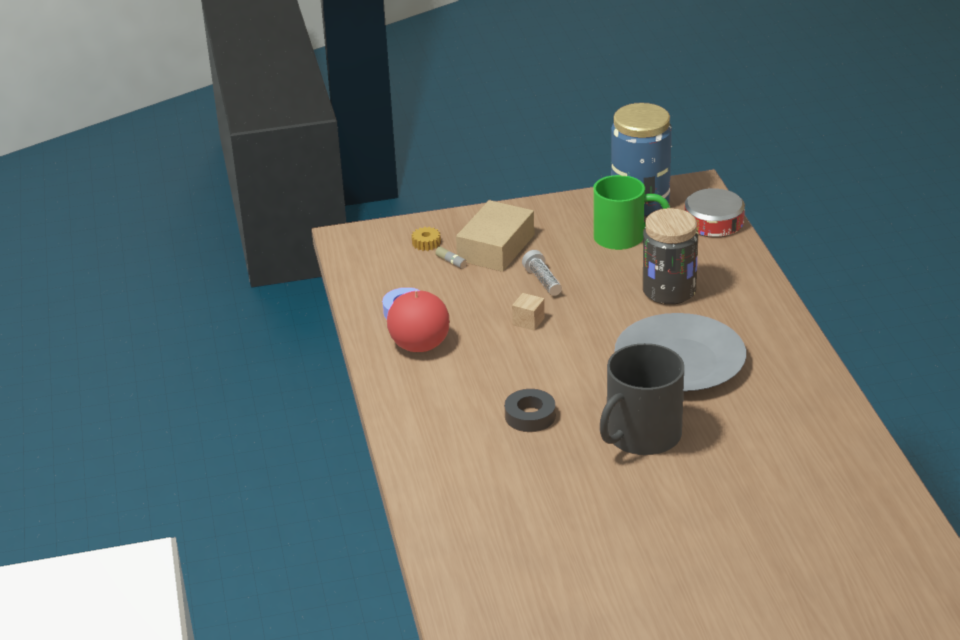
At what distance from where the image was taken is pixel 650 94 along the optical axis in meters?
4.76

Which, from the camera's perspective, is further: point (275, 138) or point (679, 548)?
point (275, 138)

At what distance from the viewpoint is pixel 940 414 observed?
3.58 meters

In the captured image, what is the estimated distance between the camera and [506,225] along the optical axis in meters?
2.45

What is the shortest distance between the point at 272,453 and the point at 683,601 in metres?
1.78

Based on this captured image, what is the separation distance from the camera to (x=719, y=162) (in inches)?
175.05

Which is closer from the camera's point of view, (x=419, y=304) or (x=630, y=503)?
(x=630, y=503)

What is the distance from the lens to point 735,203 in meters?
2.49

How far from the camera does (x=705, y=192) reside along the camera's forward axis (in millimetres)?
2520

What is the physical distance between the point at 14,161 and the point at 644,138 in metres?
2.57

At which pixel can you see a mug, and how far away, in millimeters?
(643, 409), 2060 millimeters

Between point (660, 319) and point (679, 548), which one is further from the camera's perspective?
point (660, 319)

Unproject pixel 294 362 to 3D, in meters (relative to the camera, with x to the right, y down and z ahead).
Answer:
(-0.404, 0.092, 3.812)

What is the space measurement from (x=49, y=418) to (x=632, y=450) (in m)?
1.92

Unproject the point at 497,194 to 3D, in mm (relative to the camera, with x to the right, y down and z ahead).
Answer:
(44, -312, 4358)

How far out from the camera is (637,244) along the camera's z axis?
8.125 ft

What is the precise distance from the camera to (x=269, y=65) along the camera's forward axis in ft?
13.40

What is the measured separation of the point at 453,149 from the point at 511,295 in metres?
2.21

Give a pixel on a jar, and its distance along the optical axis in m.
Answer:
[670, 256], 2.303 m
